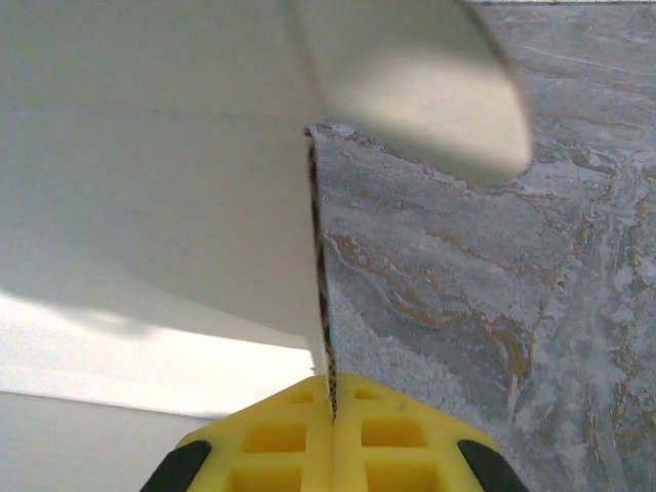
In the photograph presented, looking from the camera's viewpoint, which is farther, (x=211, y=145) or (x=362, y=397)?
(x=211, y=145)

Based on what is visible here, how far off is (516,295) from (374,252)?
0.254ft

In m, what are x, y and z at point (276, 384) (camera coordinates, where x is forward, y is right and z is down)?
(0.182, -0.024, 0.063)

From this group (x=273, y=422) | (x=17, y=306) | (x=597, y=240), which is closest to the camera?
(x=273, y=422)

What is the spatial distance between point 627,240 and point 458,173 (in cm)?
10.1

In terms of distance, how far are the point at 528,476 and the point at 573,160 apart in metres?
0.20

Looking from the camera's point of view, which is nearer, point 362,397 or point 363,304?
point 362,397

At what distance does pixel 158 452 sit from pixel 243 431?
0.13 meters

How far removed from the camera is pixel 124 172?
0.24 metres

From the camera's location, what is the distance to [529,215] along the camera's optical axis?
0.24m

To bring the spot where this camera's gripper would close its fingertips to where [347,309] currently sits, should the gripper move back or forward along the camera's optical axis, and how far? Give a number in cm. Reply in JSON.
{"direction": "forward", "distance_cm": 11.5}

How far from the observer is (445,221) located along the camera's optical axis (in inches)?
9.33

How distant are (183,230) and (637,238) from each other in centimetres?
25.1

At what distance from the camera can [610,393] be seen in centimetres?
17.6

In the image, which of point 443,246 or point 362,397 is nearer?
point 362,397

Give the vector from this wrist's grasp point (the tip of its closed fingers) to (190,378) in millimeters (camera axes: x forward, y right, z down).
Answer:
(89, -65, 25)

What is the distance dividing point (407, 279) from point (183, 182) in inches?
5.48

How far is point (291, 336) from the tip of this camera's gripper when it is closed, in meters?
0.10

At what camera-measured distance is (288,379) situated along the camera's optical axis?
183 mm

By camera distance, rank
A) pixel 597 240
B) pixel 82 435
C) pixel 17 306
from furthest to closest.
pixel 597 240 > pixel 17 306 > pixel 82 435

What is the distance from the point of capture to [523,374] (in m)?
0.18

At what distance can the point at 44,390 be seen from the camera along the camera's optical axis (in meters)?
0.18

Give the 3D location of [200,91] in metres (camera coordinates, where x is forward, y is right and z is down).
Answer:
(0.270, -0.088, -0.105)

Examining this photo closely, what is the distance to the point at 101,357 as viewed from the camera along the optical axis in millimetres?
187

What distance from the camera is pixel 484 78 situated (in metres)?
0.31

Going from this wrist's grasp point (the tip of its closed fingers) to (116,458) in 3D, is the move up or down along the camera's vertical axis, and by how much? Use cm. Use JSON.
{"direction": "down", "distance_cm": 5.5}

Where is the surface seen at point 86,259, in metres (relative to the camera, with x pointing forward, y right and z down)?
(0.209, -0.128, 0.007)
